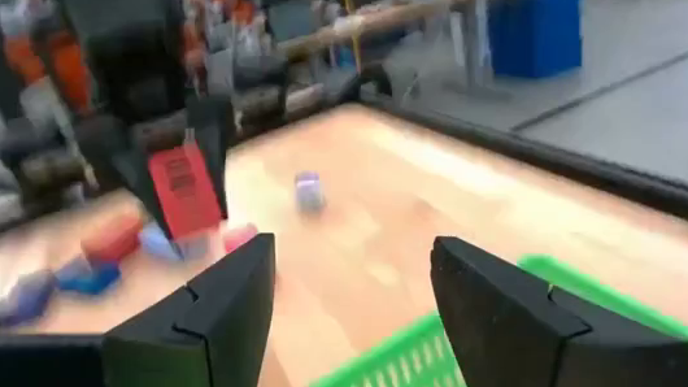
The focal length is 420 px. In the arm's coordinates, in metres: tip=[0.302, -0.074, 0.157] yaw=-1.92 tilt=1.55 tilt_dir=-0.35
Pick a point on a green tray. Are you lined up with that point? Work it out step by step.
Green tray: at (403, 375)
Where the gripper would land if lowered vertically: below the image
Error right in the image ≈ 0.006 m
Error up in the image ≈ 0.068 m
Image right, in the arm's axes = (cos(yaw), sin(yaw)) = (cos(-1.92), sin(-1.92)) = (-0.342, -0.940)
Image up, in the arm's axes = (-sin(yaw), cos(yaw)) = (0.940, -0.342)
Move = error right · image right + error up · image up = 0.006 · (-0.342, -0.940) + 0.068 · (0.940, -0.342) = (0.062, -0.029) m
Target = tip + move = (0.302, -0.074) + (0.062, -0.029) = (0.364, -0.103) m
Distance to move = √(0.062² + (-0.029)²) = 0.068 m
Lined up (within 0.02 m)? 0.068 ≥ 0.02, so no
